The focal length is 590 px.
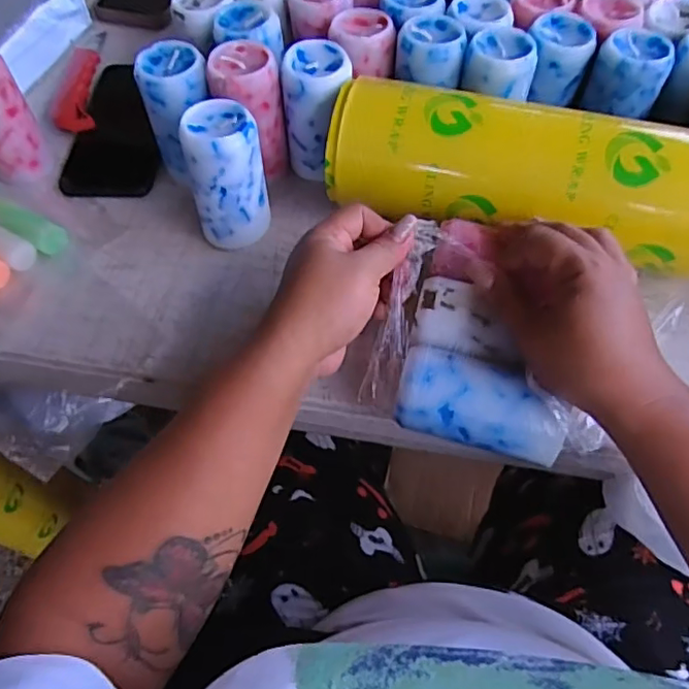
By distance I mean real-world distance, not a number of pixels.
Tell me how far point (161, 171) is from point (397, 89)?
0.689ft

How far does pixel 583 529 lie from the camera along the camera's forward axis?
0.478 m

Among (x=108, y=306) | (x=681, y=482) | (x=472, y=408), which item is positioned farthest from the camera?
(x=108, y=306)

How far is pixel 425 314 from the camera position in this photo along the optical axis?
35.8cm

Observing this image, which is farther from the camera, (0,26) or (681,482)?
(0,26)

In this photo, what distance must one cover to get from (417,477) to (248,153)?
605mm

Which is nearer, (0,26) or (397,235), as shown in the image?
(397,235)

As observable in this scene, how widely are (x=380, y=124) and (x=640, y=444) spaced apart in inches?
9.90

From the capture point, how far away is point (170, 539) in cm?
29.3

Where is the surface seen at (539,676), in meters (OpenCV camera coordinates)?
(0.071, 0.121, 0.215)

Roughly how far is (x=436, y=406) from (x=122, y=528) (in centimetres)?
17.5

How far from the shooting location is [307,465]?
0.525 metres

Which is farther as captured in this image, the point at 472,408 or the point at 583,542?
the point at 583,542

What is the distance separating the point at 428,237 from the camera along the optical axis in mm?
368

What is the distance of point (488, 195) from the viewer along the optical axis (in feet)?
1.285

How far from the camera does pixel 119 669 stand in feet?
0.914

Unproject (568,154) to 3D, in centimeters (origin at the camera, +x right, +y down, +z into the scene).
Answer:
(14.1, -11.9, 37.1)

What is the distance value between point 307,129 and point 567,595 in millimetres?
397

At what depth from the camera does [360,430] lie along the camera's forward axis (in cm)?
39.8

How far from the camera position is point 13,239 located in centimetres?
43.4

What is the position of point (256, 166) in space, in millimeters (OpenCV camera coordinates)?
(-61, -122, 406)

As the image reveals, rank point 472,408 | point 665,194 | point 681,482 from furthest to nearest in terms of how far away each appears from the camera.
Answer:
point 665,194 → point 472,408 → point 681,482

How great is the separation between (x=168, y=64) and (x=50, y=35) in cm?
21.2
